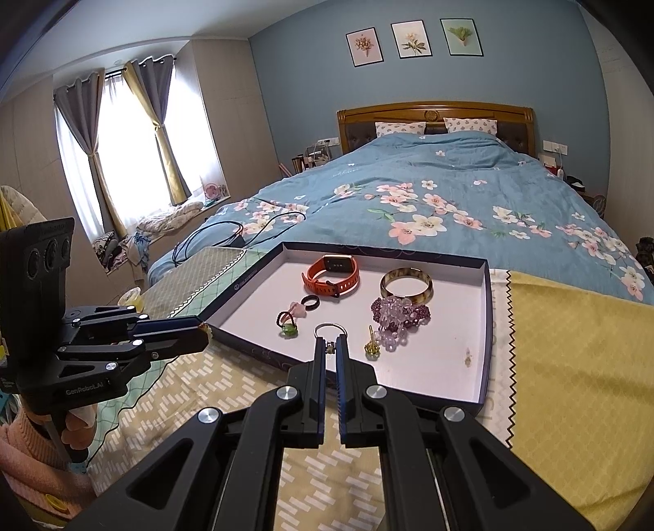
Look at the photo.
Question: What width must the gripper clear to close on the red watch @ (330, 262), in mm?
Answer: 69 mm

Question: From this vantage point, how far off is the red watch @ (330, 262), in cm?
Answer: 33.8 cm

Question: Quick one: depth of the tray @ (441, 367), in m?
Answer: 0.193 m

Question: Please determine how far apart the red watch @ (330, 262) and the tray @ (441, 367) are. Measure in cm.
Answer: 20.0 cm

